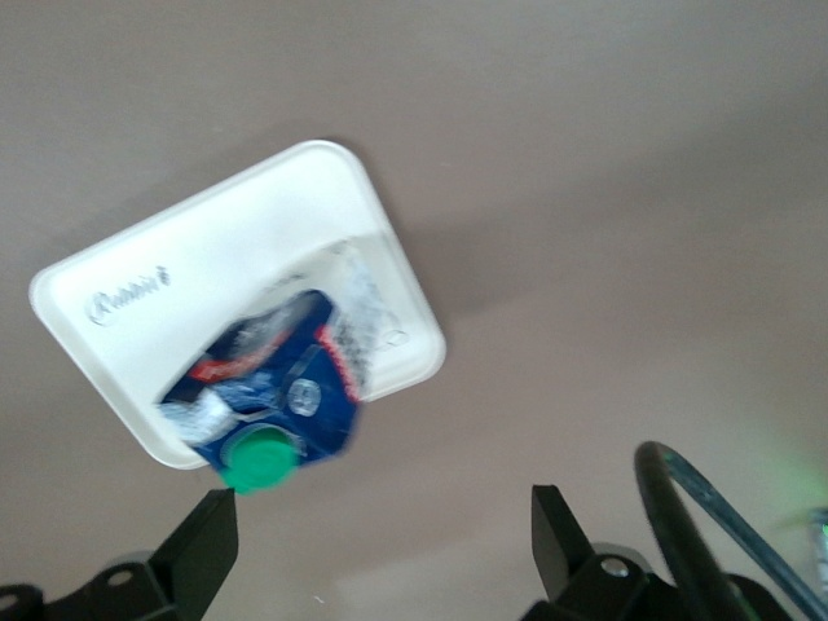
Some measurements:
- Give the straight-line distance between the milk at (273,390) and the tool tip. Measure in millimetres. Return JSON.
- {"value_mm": 83}
